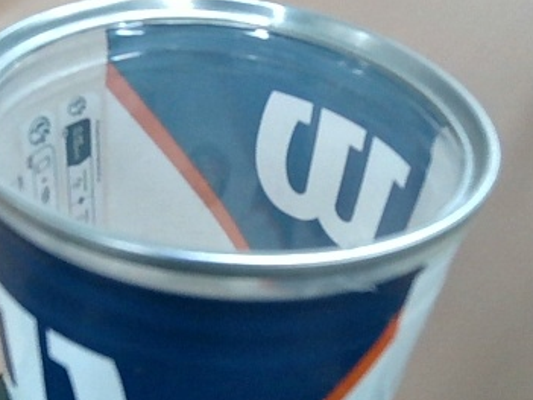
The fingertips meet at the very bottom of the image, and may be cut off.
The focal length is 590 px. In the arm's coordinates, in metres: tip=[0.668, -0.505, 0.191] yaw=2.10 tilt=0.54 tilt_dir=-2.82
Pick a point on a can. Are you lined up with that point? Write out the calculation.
Can: at (227, 190)
Going straight down, the gripper lands at: (192, 396)
Offset right in the picture ≈ 0.009 m
Offset up in the picture ≈ 0.055 m
Picture right, in the arm's axes = (cos(yaw), sin(yaw)) = (cos(2.10), sin(2.10)) = (-0.505, 0.863)
Picture up, in the arm's axes = (-sin(yaw), cos(yaw)) = (-0.863, -0.505)
Move = offset right * picture right + offset up * picture up = 0.009 * (-0.505, 0.863) + 0.055 * (-0.863, -0.505) = (-0.052, -0.020) m
Goal = tip + move = (0.668, -0.505) + (-0.052, -0.020) = (0.616, -0.525) m
Distance to move = sqrt((-0.052)^2 + (-0.020)^2) = 0.056 m
Lined up (within 0.02 m)? 0.056 >= 0.02, so no
